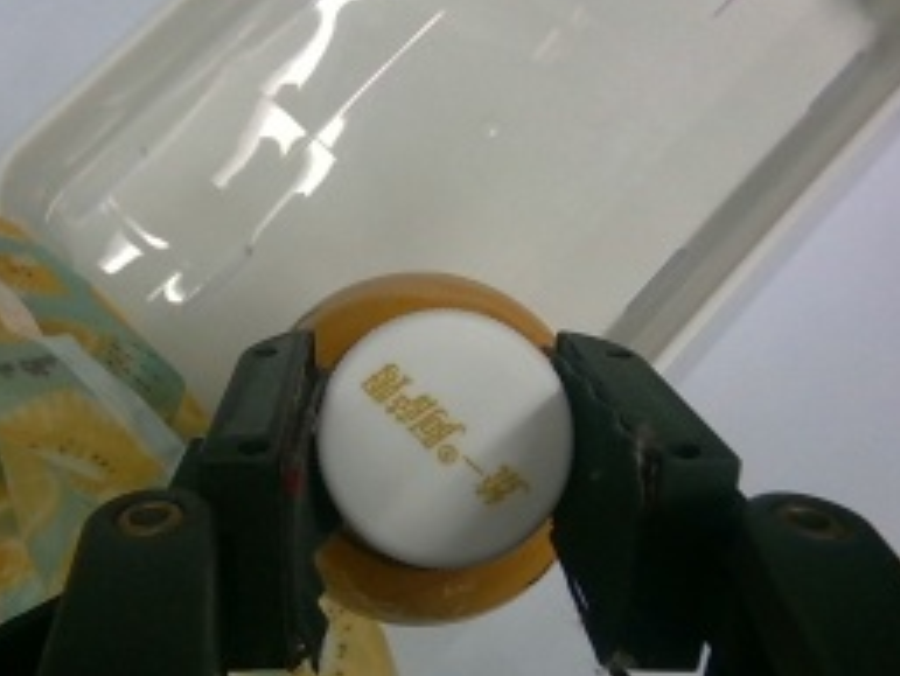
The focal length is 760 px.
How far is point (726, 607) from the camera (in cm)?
7.4
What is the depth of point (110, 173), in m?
0.282
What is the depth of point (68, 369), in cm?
16.0
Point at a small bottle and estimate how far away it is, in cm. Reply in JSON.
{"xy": [442, 415], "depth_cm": 9.6}
